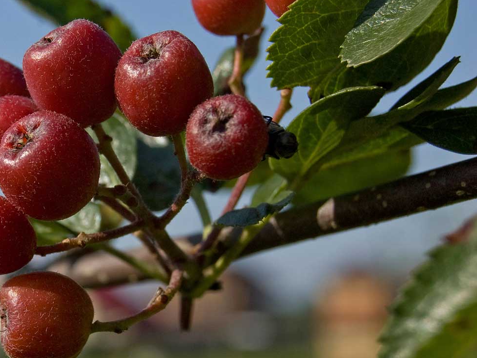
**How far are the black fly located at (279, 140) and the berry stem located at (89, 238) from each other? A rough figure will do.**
About 3 centimetres.

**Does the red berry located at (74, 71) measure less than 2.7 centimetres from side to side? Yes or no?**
Yes.

